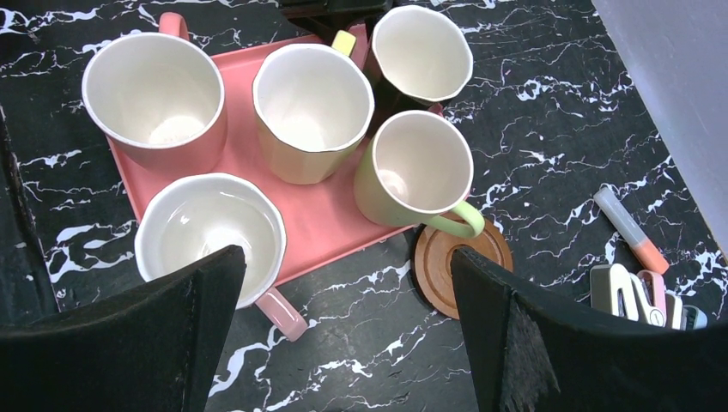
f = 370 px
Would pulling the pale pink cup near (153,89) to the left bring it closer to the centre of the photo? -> no
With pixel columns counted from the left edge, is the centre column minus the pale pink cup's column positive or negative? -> positive
